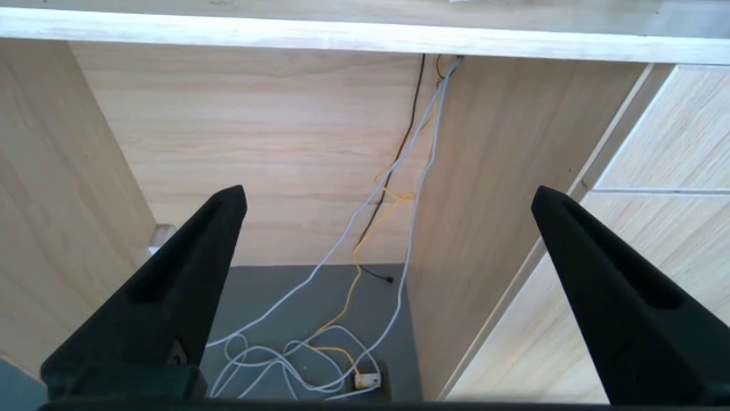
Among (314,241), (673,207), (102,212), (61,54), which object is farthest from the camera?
(314,241)

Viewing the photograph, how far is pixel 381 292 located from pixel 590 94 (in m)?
0.88

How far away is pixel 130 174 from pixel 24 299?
369 mm

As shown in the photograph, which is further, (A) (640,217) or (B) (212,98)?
(B) (212,98)

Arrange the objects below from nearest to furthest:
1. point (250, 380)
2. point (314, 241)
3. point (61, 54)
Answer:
point (61, 54) < point (250, 380) < point (314, 241)

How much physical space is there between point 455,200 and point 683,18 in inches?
18.94

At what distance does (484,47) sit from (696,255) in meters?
0.49

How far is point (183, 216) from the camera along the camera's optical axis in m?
1.04

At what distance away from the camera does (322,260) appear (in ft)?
3.95

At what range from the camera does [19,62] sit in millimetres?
592

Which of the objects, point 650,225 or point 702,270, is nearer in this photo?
point 650,225

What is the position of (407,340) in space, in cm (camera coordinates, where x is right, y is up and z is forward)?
(12.6, -35.2, 107.6)

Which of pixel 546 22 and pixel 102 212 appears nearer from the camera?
pixel 546 22

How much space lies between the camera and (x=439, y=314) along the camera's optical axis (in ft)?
2.77

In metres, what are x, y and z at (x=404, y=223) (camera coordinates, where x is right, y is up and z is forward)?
(0.117, -0.018, 1.082)

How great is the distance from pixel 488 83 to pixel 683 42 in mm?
313

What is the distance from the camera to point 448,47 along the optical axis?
284 millimetres

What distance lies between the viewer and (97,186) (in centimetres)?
77.7

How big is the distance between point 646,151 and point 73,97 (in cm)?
91.1

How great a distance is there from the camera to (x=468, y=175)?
0.67m

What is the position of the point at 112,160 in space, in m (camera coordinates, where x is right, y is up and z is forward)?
(-0.554, 0.127, 0.824)

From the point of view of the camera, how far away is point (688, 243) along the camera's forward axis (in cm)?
52.0

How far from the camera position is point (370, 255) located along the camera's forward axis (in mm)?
1189
